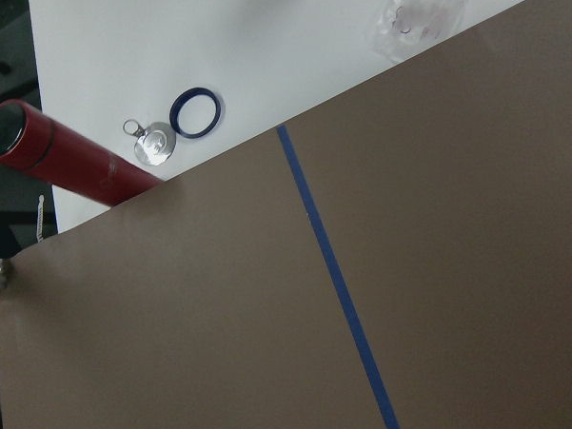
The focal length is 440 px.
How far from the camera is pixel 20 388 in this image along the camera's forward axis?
47.8cm

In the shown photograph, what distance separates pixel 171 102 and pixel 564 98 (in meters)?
0.479

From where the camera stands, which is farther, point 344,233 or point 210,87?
point 210,87

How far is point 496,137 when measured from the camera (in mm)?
368

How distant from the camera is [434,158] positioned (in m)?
0.382

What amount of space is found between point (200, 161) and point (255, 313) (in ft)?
0.836

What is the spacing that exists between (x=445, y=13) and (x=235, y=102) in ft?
0.916

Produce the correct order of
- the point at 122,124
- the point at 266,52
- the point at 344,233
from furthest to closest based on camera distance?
the point at 122,124 > the point at 266,52 > the point at 344,233

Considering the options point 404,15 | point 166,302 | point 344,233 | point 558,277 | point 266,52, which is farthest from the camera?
point 266,52

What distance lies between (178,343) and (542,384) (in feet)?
0.997

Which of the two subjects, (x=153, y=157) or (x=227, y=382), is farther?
(x=153, y=157)

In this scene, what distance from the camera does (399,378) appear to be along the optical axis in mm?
343

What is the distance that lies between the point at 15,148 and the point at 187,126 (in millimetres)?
255

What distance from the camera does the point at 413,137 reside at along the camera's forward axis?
394mm

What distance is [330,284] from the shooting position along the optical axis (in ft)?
1.255

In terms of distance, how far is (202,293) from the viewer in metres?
0.425

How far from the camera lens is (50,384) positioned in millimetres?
464

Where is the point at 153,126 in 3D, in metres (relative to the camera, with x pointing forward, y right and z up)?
(0.624, -0.186, 0.123)

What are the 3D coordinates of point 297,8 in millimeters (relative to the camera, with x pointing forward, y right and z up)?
(613, 16, 287)

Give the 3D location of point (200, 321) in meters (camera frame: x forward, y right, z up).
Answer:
(0.418, -0.081, -0.101)

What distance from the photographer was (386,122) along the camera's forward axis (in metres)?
0.407

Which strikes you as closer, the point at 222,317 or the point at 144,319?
the point at 222,317

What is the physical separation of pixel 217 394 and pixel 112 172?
251mm
